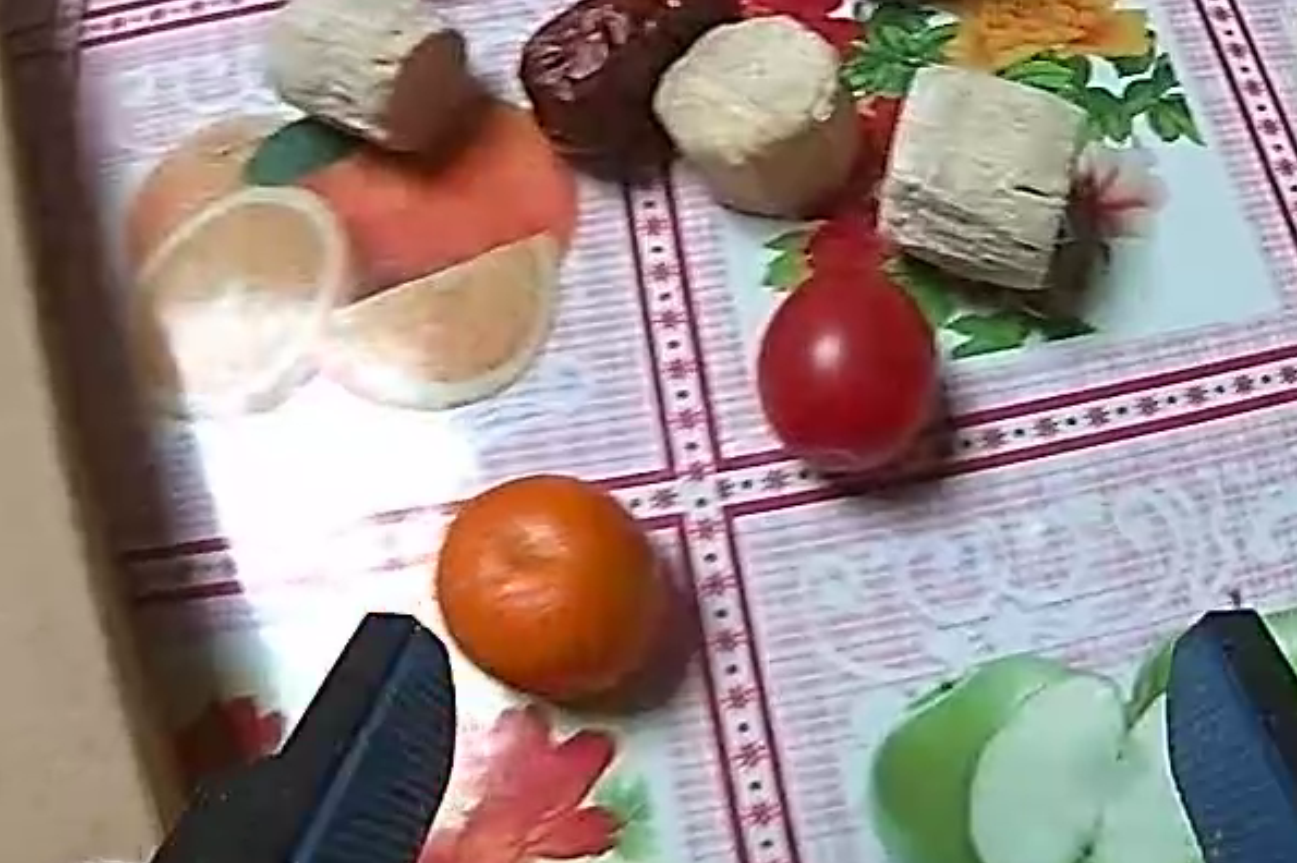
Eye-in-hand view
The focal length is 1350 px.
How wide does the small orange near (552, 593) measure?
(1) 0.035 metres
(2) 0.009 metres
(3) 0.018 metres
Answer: (1)
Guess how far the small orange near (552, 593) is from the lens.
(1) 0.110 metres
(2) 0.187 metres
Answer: (2)
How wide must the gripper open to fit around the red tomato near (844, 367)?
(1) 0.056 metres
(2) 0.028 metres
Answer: (2)
